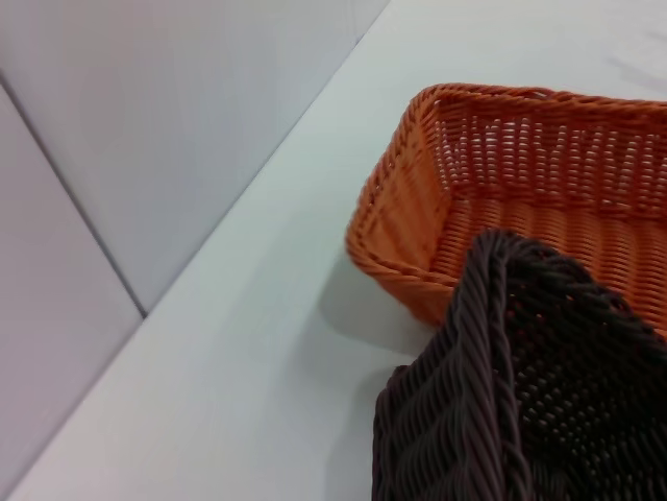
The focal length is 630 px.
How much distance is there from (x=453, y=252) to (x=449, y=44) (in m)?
0.34

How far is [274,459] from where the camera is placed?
1.405ft

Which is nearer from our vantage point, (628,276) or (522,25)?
(628,276)

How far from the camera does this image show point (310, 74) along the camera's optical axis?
2.278 feet

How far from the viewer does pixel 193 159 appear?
544mm

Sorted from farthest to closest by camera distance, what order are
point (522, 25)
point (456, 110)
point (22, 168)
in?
point (522, 25), point (456, 110), point (22, 168)

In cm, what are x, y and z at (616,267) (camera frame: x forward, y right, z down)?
(48.7, 22.0, 1.1)

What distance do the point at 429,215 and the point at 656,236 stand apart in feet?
0.57

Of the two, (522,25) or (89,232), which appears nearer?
(89,232)

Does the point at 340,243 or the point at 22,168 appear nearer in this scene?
the point at 22,168

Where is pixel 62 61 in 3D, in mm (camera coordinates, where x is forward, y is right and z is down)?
(389, -160, -117)

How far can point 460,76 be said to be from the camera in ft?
2.33

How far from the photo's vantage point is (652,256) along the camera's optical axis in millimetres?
490

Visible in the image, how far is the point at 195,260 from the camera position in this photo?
1.895 ft

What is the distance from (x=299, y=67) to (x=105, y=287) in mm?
315

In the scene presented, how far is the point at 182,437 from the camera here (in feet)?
1.48

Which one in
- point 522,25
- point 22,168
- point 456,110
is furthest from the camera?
point 522,25

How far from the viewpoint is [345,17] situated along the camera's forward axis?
740mm

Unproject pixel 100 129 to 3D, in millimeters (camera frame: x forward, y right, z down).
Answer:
(435, -153, -84)

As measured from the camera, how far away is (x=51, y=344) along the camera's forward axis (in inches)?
18.16

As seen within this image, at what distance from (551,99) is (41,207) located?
384 mm

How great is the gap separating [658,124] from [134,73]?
0.39 metres

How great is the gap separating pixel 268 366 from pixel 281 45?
12.69 inches
